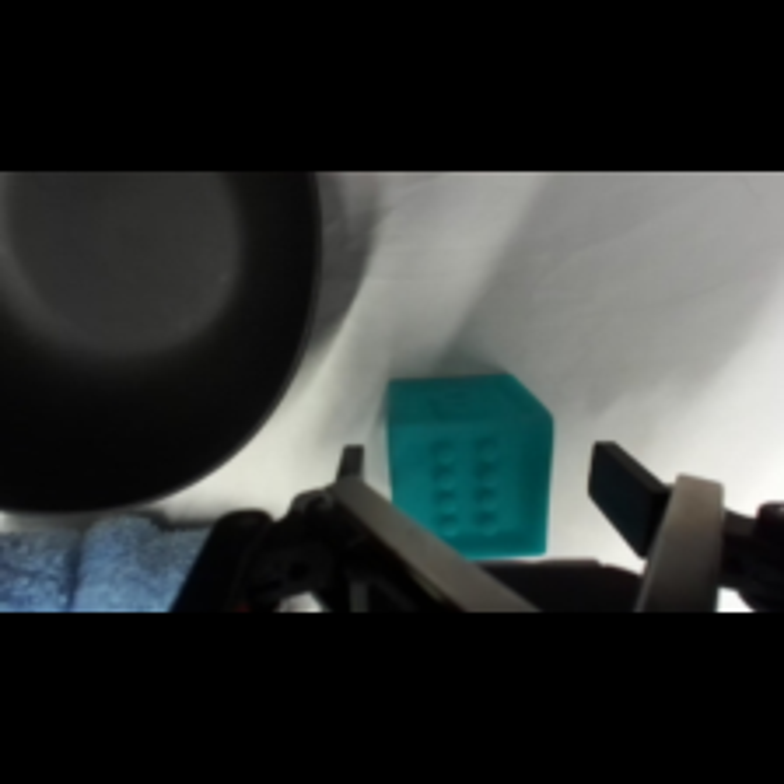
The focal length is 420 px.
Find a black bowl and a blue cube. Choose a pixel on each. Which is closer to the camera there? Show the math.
Black bowl: pixel (148, 323), depth ≈ 17.3 cm
Blue cube: pixel (470, 463), depth ≈ 13.8 cm
Compare the depths: 13.8 < 17.3
Closer: blue cube
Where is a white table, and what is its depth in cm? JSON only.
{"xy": [666, 299], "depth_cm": 17.4}
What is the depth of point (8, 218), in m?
0.16
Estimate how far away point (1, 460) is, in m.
0.14
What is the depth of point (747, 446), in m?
0.19
